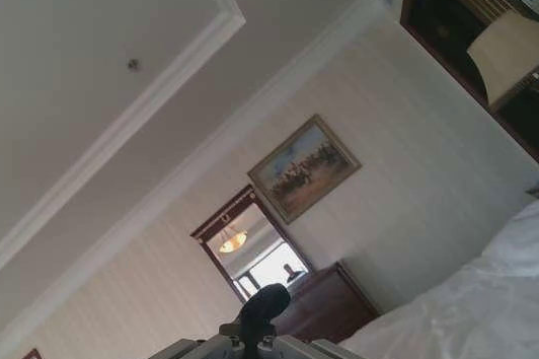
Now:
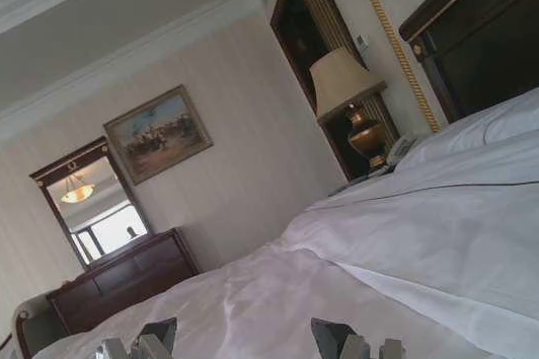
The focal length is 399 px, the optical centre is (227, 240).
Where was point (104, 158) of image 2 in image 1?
[253, 205]
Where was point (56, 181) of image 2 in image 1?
[213, 235]
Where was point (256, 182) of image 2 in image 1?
[420, 194]
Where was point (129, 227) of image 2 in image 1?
[285, 265]
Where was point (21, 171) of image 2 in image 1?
[183, 233]
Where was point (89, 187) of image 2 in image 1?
[242, 233]
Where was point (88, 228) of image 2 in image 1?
[247, 273]
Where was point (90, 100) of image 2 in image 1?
[232, 154]
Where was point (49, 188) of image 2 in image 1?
[208, 243]
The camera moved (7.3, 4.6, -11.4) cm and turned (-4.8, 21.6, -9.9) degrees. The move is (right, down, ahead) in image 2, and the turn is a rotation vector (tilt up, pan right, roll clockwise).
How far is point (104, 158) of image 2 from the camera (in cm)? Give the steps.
Same point in image 1: (253, 205)
Lens distortion: small
With the camera's turn undone = (253, 205) rotated by (4.8, -21.6, 9.9) degrees = (108, 160)
Disparity in x = 108 - 104 = 4 px, too small to triangulate
Estimated depth ~ 350.8 cm
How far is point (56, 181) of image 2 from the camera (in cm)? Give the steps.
Same point in image 1: (213, 235)
Lens distortion: small
With the camera's turn undone = (213, 235) rotated by (4.8, -21.6, 9.9) degrees = (57, 183)
Disparity in y = 183 - 181 = 2 px, too small to triangulate
Estimated depth ~ 350.5 cm
